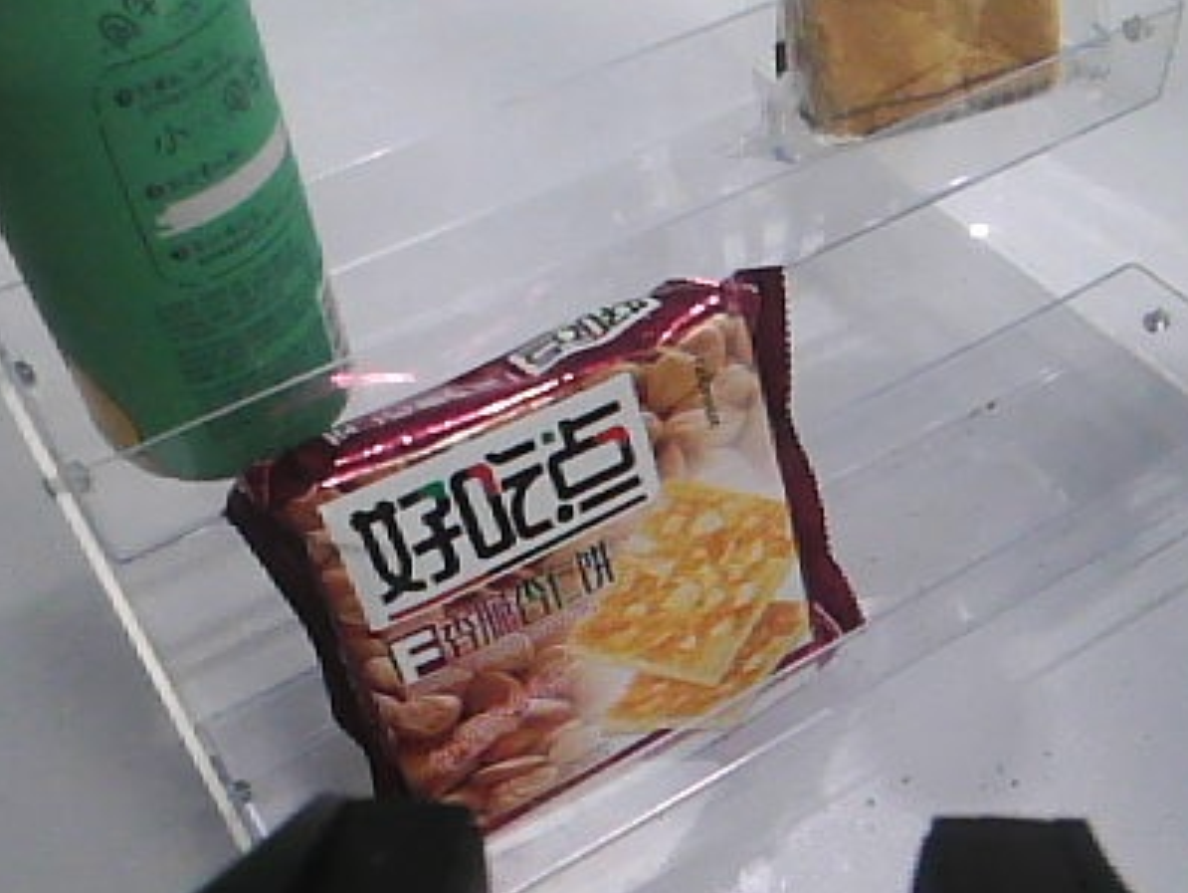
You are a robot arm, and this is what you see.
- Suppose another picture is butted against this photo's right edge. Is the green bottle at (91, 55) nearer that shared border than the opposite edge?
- No
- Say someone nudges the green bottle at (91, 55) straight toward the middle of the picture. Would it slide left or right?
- Right
